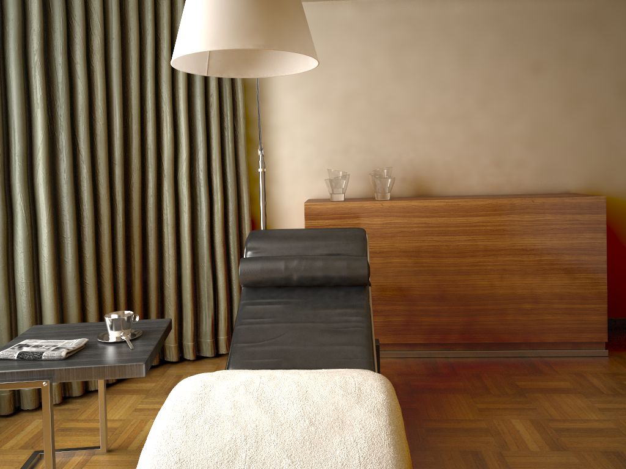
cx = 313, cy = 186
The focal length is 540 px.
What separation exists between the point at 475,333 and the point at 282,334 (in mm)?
1372

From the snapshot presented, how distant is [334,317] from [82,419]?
1232 millimetres

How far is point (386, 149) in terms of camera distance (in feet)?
11.4

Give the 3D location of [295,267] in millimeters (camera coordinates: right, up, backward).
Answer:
(-75, -351, -2316)

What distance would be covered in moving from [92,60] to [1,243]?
98 centimetres

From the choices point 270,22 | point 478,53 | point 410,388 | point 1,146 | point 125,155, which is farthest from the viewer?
point 478,53

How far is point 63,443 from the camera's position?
2188 millimetres

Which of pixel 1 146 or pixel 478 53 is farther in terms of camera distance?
pixel 478 53

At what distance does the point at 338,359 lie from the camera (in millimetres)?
2054

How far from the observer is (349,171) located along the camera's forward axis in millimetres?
3493

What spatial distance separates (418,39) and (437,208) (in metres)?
1.14

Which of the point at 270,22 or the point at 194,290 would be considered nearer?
the point at 270,22

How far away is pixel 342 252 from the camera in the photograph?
2.45 m

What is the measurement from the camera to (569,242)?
2997mm

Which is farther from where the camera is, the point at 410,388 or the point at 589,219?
the point at 589,219

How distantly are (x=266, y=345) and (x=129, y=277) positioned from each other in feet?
3.71

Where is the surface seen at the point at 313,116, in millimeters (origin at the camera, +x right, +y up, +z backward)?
(6, 451, -3494)

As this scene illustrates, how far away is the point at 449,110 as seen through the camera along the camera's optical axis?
3.45m

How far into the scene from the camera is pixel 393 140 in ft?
11.4

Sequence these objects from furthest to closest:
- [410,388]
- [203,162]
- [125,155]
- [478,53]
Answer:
[478,53] → [203,162] → [125,155] → [410,388]

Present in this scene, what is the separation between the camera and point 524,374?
9.14 ft

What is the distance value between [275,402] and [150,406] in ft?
4.65

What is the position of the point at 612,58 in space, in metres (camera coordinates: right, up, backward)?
(1.87, 0.80, -3.38)
